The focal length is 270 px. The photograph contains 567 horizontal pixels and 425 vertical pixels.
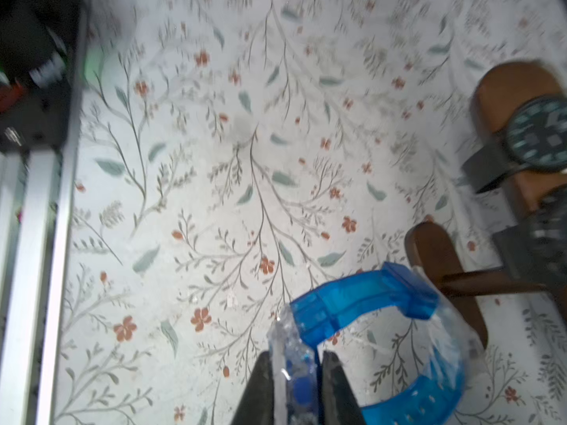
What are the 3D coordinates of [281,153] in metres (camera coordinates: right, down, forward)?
(-0.001, -0.061, 0.300)

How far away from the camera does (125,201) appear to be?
0.27 m

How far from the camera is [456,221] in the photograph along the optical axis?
290 mm

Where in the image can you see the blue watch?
[347,307]

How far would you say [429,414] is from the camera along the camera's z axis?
0.10 metres

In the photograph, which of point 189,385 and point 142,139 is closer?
point 189,385

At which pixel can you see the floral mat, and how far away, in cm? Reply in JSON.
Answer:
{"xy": [221, 190], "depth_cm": 28.3}

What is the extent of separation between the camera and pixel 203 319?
0.25m

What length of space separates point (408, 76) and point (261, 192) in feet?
0.82

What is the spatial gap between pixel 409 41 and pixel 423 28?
0.120 feet

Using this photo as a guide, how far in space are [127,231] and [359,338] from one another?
242 millimetres

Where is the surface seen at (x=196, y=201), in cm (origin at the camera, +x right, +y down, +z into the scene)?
(-8.7, -1.0, 27.7)

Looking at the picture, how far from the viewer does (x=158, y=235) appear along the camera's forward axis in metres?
0.27

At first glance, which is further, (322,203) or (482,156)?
(322,203)

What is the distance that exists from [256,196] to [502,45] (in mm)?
426

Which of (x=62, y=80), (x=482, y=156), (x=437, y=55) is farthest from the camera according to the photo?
(x=437, y=55)

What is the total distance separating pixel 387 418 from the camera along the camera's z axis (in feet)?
0.32

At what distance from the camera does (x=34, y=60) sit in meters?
0.28

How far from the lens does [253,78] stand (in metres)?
0.33
